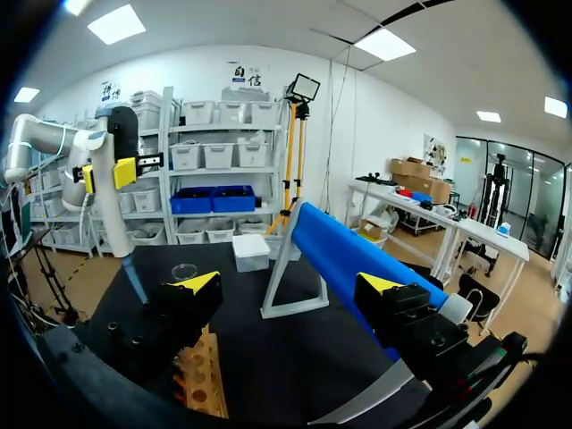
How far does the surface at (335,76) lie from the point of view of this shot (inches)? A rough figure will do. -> Approximately 88 in
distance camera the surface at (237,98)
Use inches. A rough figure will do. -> Approximately 76 in
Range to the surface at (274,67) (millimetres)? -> Approximately 1959 mm
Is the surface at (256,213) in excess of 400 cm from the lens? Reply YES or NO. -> NO
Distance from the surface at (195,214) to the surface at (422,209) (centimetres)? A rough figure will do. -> Approximately 214 cm
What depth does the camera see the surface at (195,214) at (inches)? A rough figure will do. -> Approximately 65 in
